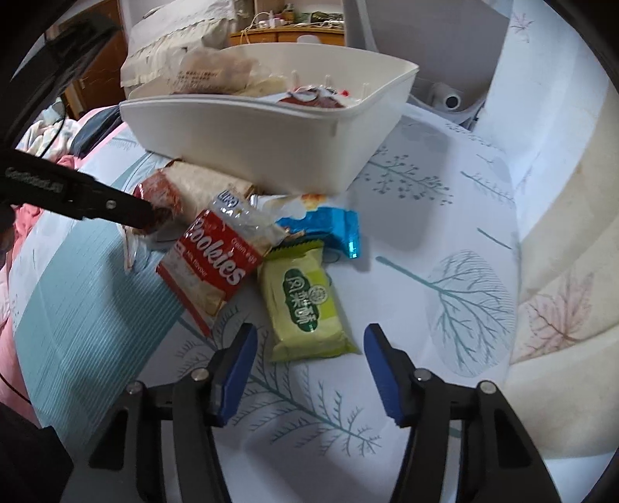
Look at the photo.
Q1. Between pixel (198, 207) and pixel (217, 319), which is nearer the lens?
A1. pixel (217, 319)

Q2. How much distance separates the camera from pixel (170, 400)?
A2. 6.4 centimetres

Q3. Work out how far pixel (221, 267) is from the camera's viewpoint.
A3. 12.7 centimetres

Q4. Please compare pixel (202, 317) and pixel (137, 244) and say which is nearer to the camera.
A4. pixel (202, 317)

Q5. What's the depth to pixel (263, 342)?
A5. 13.3 centimetres

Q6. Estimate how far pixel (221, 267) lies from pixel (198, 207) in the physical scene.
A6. 6.9 centimetres

